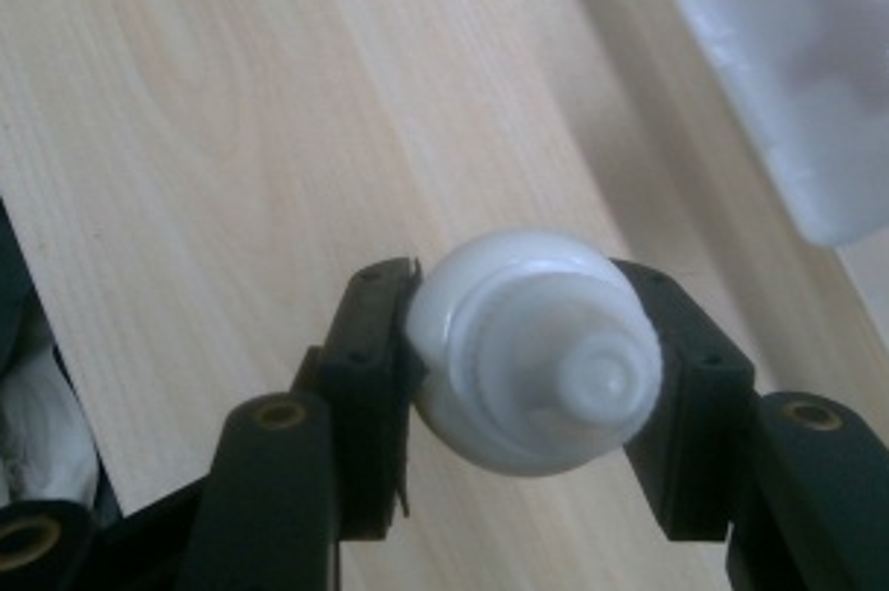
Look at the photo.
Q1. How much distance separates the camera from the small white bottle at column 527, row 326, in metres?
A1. 0.070 m

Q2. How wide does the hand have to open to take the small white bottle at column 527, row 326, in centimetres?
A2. 2.7 cm

